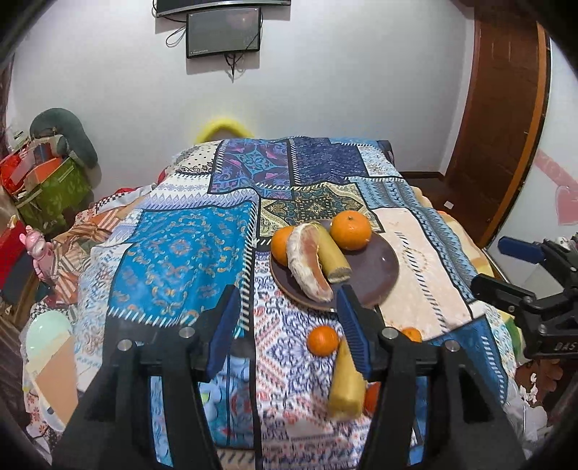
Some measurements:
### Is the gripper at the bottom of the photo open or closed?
Open

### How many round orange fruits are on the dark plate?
Two

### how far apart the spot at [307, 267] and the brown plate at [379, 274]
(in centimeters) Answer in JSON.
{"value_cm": 12.3}

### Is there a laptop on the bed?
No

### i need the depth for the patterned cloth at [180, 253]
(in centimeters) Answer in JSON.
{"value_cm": 30.6}

